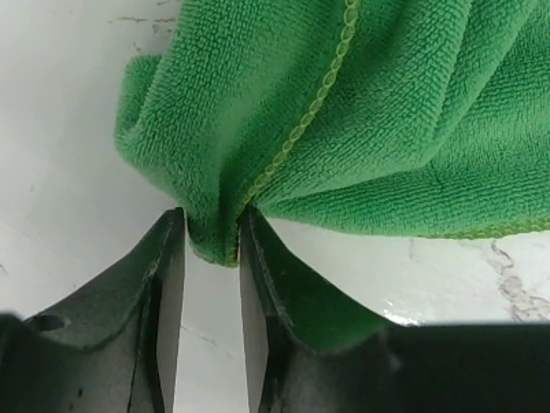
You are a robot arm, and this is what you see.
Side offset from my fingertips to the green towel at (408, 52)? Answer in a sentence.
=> Seen from the wrist camera, the green towel is offset from the fingertips by 44 mm to the right.
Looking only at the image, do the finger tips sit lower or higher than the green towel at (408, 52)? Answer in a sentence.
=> The finger tips are lower in the image.
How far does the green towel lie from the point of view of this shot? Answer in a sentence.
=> Along the camera's viewing axis, the green towel is 120 mm out.
